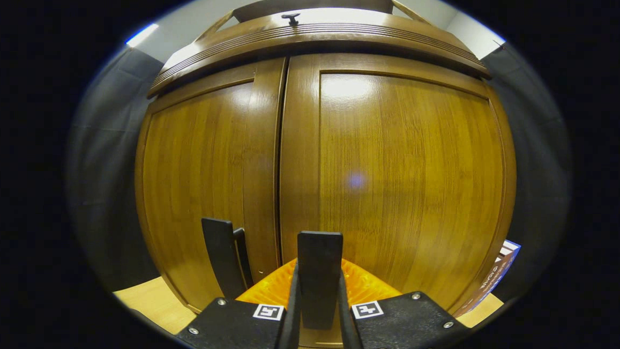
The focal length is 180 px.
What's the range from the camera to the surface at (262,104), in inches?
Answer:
About 5.8 inches.
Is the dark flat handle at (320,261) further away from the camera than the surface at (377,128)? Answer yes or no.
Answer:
no
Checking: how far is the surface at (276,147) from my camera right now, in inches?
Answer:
Roughly 5.7 inches from the viewpoint.
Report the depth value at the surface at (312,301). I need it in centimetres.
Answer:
Maybe 9.7 centimetres.
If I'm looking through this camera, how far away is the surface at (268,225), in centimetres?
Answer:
It's roughly 14.5 centimetres from the lens.
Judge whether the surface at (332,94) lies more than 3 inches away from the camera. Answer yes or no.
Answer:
yes
